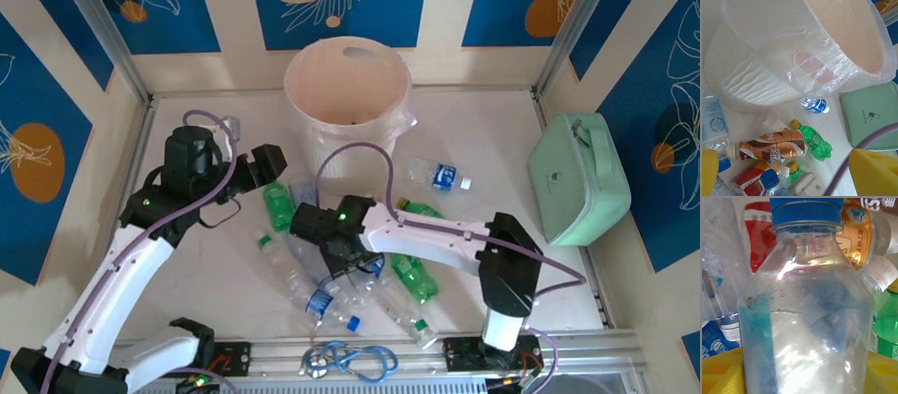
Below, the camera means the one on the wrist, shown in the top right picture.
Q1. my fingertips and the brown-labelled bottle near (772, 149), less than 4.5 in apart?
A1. Nope.

